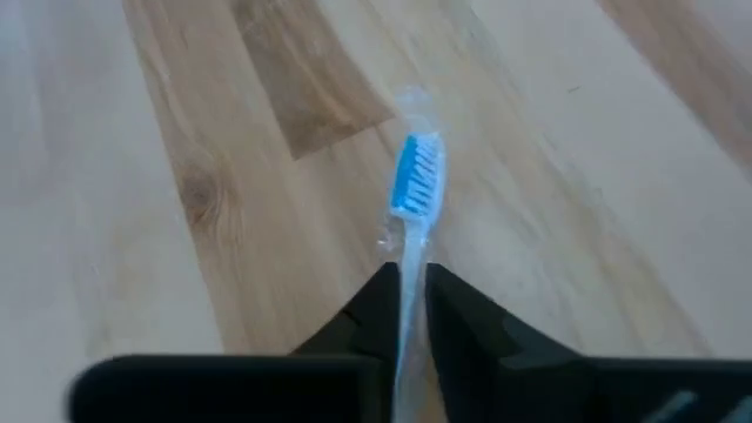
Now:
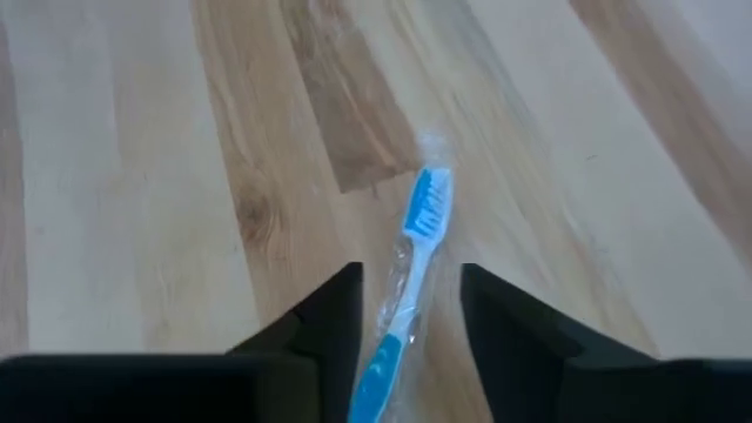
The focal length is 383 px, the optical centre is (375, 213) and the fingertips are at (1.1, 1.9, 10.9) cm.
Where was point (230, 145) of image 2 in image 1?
[169, 120]
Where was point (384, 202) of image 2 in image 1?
[343, 164]
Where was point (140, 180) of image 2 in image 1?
[70, 171]
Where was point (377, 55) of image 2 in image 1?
[323, 5]
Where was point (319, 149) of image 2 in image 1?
[266, 115]
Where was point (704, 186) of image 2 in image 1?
[703, 106]
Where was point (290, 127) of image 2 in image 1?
[233, 94]
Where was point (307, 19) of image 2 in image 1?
out of view
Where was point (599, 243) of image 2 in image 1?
[591, 185]
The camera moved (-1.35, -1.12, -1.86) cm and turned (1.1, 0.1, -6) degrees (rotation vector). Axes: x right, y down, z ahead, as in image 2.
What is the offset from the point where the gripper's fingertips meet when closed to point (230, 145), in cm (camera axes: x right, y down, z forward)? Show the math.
Match in image 1: (169, 120)
Lens distortion: small
Without the rotation = (169, 120) rotated by (-1.1, -0.1, 6) degrees = (180, 107)
Disparity in x = 180 - 230 = -50 px
Pixels from centre = 180 - 375 = -195 px
Depth = (focal length · move right - pixels from centre · move ahead) / disparity = (383 · (-1.35) - (-195) · (-1.86)) / (-50) = (-517.05 - 362.7) / (-50) = -879.75 / (-50) = 17.6 cm
Right of the camera = (x - centre x) · depth / focal length = (230 - 375) · 17.6 / 383 = -6.7 cm
Down from the camera = (y - centre y) · depth / focal length = (145 - 213) · 17.6 / 383 = -3.1 cm
Offset = (right, down, depth) - fingertips = (-6.7, -3.1, 17.6) - (1.1, 1.9, 10.9) = (-7.8, -5.0, 6.7) cm
Between the fingers? no
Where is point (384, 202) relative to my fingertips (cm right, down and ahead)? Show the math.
Match in image 1: (343, 164)
Lens distortion: small
Without the rotation = (343, 164) rotated by (-1.1, -0.1, 6) degrees = (347, 168)
Disparity in x = 347 - 384 = -37 px
Pixels from centre = 347 - 375 = -28 px
Depth = (focal length · move right - pixels from centre · move ahead) / disparity = (383 · (-1.35) - (-28) · (-1.86)) / (-37) = (-517.05 - 52.08) / (-37) = -569.13 / (-37) = 15.4 cm
Right of the camera = (x - centre x) · depth / focal length = (384 - 375) · 15.4 / 383 = 0.4 cm
Down from the camera = (y - centre y) · depth / focal length = (202 - 213) · 15.4 / 383 = -0.4 cm
Offset = (right, down, depth) - fingertips = (0.4, -0.4, 15.4) - (1.1, 1.9, 10.9) = (-0.7, -2.3, 4.5) cm
Between the fingers? no
